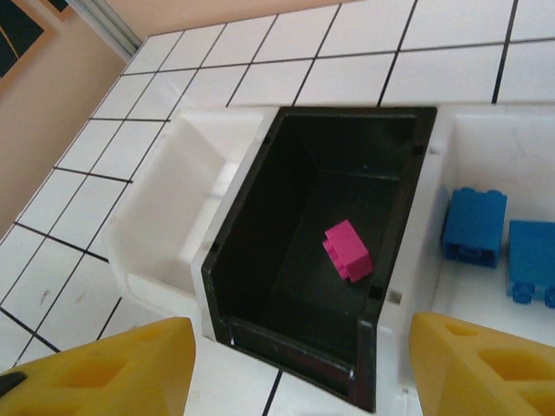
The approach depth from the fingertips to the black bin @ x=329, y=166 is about 0.231 m.
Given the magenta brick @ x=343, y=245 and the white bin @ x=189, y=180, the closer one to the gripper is the magenta brick.
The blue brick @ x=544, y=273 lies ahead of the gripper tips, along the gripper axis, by 0.089 m.
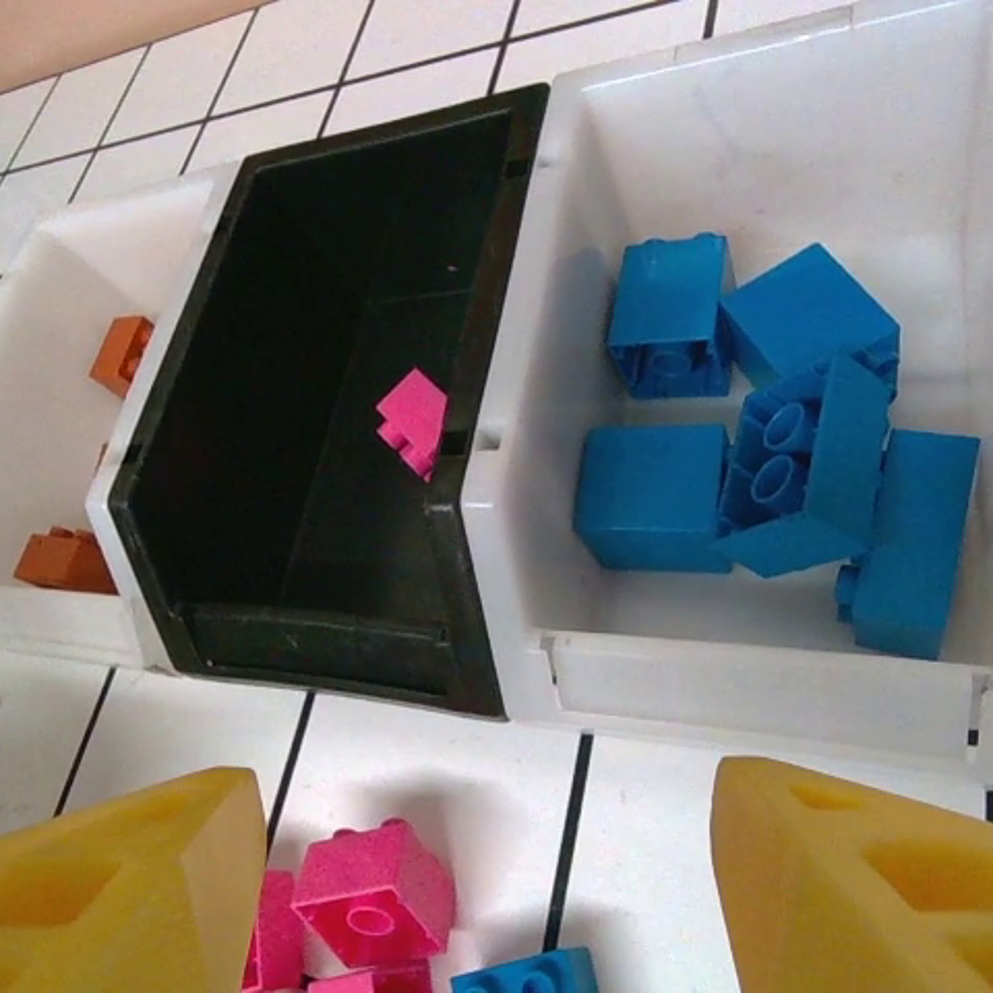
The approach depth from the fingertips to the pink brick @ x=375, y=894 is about 0.072 m.
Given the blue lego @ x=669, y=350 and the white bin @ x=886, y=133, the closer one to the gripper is the blue lego.
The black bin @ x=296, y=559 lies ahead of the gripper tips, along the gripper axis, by 0.195 m.
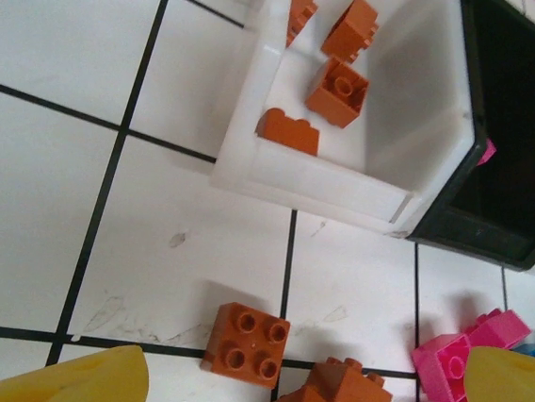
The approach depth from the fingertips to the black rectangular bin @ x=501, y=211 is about 0.199 m.
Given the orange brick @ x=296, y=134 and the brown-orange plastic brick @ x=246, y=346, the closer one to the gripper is the brown-orange plastic brick.
